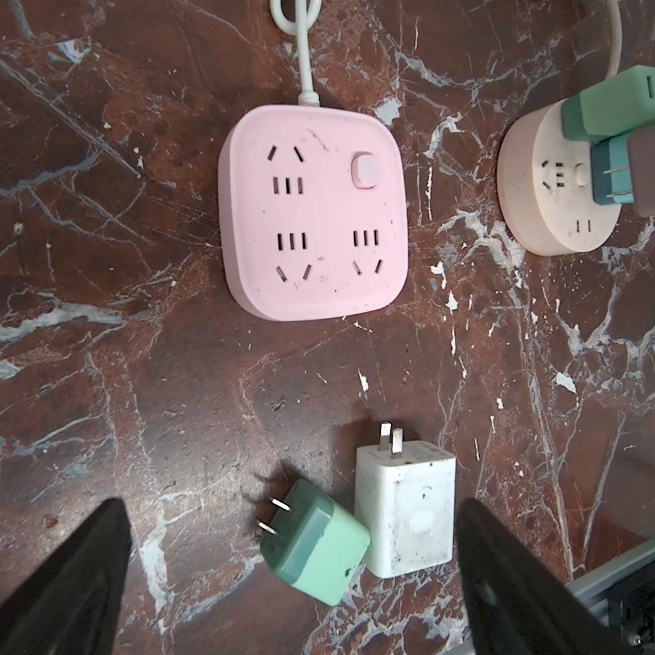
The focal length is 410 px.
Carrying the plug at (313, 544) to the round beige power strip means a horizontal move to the right in the frame.
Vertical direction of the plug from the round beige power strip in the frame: down
